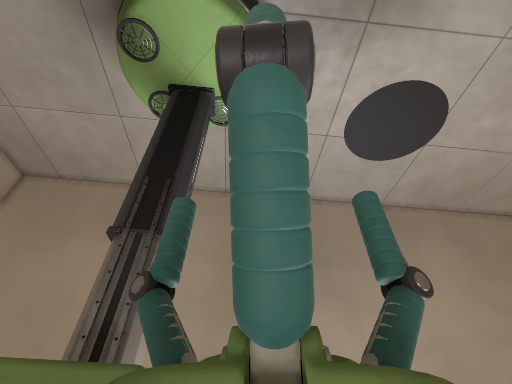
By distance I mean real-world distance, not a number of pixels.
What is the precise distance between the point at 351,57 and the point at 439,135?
69.5 cm

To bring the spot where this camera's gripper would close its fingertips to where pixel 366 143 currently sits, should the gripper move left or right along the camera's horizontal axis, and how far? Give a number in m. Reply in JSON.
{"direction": "right", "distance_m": 0.337}

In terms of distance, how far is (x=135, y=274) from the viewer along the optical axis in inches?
21.84

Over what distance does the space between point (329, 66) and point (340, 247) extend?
1.03 metres

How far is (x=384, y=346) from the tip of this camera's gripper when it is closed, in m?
0.09

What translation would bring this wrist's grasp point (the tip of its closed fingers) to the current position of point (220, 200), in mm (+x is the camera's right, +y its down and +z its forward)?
(-245, 72, 1685)

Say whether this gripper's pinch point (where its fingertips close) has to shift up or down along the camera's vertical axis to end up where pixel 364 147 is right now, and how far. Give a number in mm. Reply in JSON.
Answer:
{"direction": "up", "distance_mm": 125}

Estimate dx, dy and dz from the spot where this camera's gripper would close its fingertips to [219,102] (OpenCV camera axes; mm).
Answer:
(-151, -336, 932)

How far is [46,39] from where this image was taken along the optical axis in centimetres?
114.1

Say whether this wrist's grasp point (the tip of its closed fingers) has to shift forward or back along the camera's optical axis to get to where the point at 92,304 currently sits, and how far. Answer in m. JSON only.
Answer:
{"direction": "forward", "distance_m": 0.388}

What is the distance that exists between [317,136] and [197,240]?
913 mm

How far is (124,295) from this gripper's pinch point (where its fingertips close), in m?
0.53

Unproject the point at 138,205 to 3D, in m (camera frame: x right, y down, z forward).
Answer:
(-0.288, 0.033, 0.663)

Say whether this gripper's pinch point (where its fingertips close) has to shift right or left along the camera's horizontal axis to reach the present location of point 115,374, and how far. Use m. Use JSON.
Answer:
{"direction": "left", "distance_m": 0.163}

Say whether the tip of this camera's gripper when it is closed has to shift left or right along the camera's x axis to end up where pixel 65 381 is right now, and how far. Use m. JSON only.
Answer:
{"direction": "left", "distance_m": 0.214}

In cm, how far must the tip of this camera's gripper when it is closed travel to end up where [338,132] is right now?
142.2

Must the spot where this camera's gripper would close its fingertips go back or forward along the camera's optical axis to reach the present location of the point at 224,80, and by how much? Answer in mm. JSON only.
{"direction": "back", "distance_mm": 87}

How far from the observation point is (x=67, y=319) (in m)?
1.29

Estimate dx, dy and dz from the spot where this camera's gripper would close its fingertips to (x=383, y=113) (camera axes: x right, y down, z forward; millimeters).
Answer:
(351, -205, 630)

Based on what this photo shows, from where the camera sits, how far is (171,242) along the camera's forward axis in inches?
5.15
